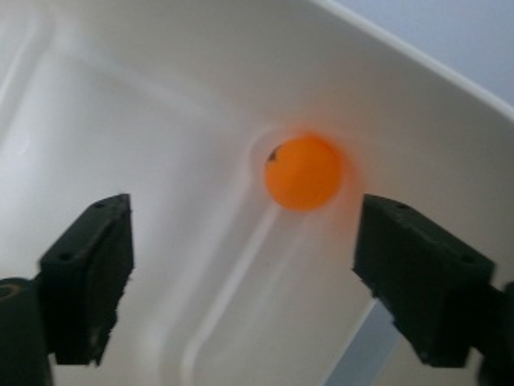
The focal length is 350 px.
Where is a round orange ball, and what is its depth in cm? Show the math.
Location: (304, 173)
Endpoints: (265, 173), (340, 173)
Size in the image = 340 - 265 = 75 px
Physical size ~ 4.5 cm
Distance = focal length * physical size / size in the image = 350 * 4.5 / 75 = 21.0 cm
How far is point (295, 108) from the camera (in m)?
0.204
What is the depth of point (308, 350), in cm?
23.4
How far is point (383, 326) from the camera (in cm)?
22.7
